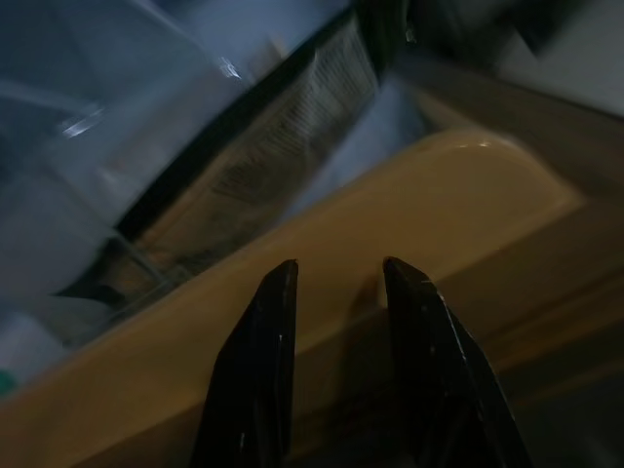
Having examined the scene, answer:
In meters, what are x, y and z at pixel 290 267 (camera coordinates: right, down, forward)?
(-0.007, 0.009, 0.097)

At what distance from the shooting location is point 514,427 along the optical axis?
0.061 meters

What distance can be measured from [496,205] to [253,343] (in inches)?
2.78

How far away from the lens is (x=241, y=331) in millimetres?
79

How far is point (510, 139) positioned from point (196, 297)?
3.76 inches

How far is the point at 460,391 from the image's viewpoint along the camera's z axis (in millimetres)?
66

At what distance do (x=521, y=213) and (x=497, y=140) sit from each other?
0.019 metres

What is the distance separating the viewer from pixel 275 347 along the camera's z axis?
0.243ft

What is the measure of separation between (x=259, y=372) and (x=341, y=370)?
4.8 cm

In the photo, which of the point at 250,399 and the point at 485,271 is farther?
the point at 485,271

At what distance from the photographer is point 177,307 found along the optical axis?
115 millimetres

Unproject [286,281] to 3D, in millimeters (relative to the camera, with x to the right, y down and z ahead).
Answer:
(-7, 12, 92)

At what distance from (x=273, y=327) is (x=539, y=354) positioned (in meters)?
0.058

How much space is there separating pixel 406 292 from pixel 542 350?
31mm

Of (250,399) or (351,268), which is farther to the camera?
(351,268)

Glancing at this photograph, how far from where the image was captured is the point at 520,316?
87 mm

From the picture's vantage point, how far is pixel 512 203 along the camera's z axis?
9.9 cm

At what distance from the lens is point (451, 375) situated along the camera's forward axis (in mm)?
69

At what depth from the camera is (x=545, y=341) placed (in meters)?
0.084

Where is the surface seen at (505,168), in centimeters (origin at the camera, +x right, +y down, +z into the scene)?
(4.9, -1.6, 10.2)
